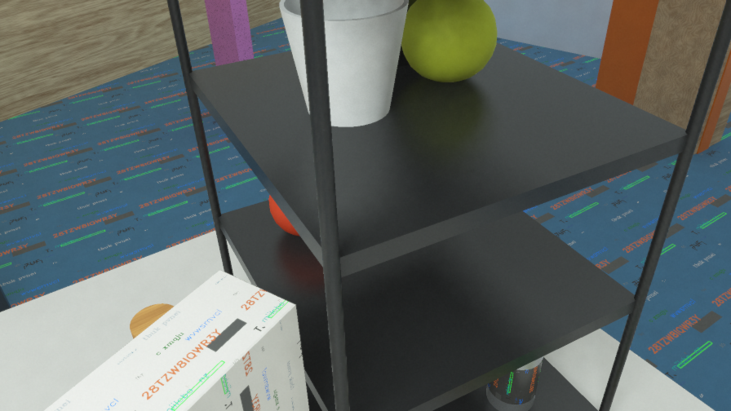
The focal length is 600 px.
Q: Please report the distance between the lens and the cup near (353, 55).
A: 37.1cm
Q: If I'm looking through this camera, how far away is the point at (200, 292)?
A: 31.3cm
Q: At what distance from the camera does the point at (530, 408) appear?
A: 56.5cm
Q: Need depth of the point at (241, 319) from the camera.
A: 29.6cm
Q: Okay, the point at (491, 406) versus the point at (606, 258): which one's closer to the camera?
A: the point at (491, 406)
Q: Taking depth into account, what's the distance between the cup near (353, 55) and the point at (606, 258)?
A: 202.7cm
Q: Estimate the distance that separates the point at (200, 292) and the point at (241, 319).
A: 3.2cm
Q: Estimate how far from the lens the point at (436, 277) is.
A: 50.0cm
